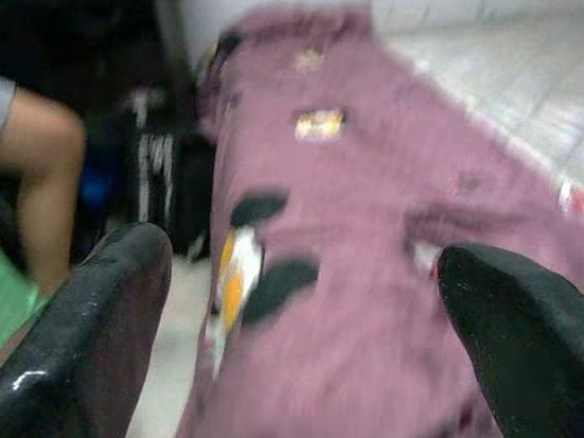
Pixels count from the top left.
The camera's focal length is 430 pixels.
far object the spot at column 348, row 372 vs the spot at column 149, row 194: The spot at column 149, row 194.
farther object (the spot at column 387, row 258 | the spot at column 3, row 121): The spot at column 3, row 121.
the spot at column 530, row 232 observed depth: 0.406 m.
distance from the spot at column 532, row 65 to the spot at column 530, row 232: 0.860 m.
